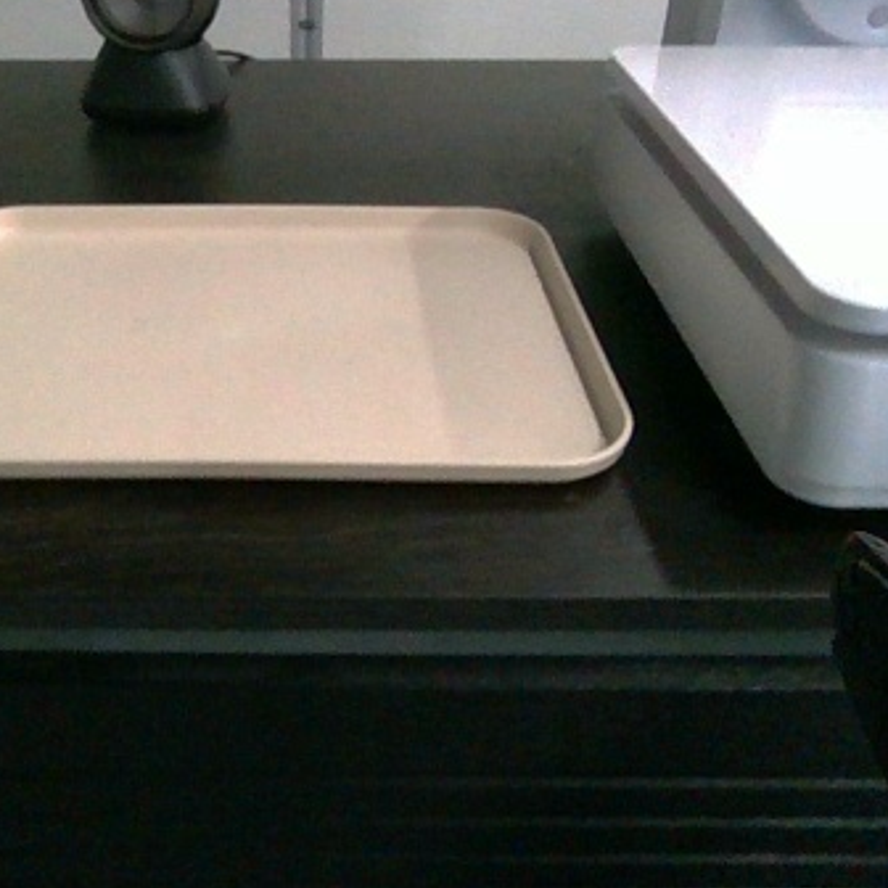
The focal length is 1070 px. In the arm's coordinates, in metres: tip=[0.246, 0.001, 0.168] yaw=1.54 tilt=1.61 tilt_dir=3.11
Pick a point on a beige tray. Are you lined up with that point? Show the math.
Beige tray: at (225, 347)
Where the gripper would land if lowered vertically: below the image
Offset right in the image ≈ -0.038 m
Offset up in the image ≈ 0.330 m
Image right, in the arm's axes = (cos(yaw), sin(yaw)) = (cos(1.54), sin(1.54)) = (0.031, 1.000)
Image up, in the arm's axes = (-sin(yaw), cos(yaw)) = (-1.000, 0.031)
Move = offset right × image right + offset up × image up = -0.038 × (0.031, 1.000) + 0.330 × (-1.000, 0.031) = (-0.331, -0.028) m
New position = tip + move = (0.246, 0.001) + (-0.331, -0.028) = (-0.085, -0.027) m
Length of the move = √((-0.331)² + (-0.028)²) = 0.332 m
Lined up (within 0.02 m)? 0.332 ≥ 0.02, so no
